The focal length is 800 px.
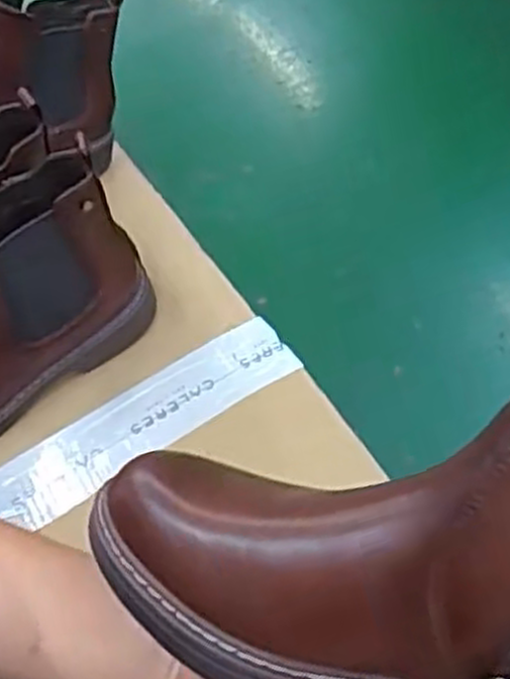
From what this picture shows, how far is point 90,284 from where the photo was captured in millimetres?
583

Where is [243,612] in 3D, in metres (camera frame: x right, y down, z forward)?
(-0.004, 0.102, 0.308)

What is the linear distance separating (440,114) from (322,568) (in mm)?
661

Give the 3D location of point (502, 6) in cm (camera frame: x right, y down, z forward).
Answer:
(28.5, -38.5, 88.2)

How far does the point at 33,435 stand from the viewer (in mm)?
621

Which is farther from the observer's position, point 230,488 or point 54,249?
point 54,249

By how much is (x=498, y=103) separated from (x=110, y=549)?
27.30 inches

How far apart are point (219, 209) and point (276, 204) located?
5.5 cm

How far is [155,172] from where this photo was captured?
2.452 feet

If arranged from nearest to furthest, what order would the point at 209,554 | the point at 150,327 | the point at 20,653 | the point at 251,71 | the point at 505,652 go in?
the point at 505,652, the point at 209,554, the point at 20,653, the point at 150,327, the point at 251,71

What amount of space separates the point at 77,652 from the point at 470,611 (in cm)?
18.8

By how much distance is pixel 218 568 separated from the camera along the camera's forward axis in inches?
12.32

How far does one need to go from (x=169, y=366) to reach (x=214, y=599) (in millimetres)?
338

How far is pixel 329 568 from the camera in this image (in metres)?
0.298

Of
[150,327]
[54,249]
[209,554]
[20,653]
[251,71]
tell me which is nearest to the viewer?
[209,554]

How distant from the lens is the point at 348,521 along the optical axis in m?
0.304

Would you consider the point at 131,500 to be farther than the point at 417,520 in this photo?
Yes

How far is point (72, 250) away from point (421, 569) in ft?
1.168

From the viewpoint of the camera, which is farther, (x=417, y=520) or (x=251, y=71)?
(x=251, y=71)

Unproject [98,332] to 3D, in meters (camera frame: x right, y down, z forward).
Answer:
(-0.118, -0.006, 0.614)

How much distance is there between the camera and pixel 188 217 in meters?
0.733

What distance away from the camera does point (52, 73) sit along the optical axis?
2.118 ft

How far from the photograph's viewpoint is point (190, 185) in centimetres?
73.3
